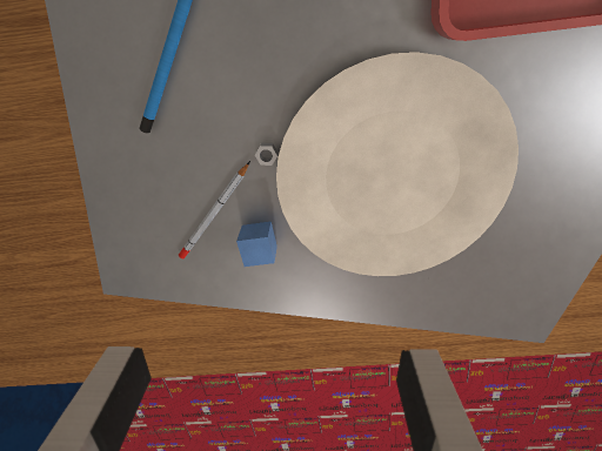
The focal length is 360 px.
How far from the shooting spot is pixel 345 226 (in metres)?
0.389

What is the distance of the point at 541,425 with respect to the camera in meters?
1.795

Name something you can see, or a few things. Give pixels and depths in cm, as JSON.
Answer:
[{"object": "pencil", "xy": [213, 210], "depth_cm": 38.2}, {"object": "plate", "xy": [398, 163], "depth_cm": 35.4}, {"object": "pen", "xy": [165, 64], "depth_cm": 31.0}, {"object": "cube", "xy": [256, 244], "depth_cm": 37.1}, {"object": "nut", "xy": [262, 159], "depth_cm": 35.4}]

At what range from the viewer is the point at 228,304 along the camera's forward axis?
0.457 meters

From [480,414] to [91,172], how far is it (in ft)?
6.634

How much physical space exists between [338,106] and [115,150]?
0.224m

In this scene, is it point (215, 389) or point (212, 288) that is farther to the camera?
point (215, 389)

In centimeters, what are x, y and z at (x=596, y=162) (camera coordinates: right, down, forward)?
(28.8, -6.1, 35.1)

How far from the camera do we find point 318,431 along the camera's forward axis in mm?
1879

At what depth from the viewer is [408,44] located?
305 mm

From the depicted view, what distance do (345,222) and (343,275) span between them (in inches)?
2.94

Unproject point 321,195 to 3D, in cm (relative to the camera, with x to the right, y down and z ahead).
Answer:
(2.1, -3.1, 37.1)

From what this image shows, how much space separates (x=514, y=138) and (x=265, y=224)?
0.253m

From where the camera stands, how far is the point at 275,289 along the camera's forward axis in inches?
17.42

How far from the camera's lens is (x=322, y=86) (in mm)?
311

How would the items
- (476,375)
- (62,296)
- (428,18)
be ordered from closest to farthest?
(428,18)
(62,296)
(476,375)

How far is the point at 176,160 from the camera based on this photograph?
36.3 cm

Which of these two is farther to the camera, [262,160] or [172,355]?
[172,355]
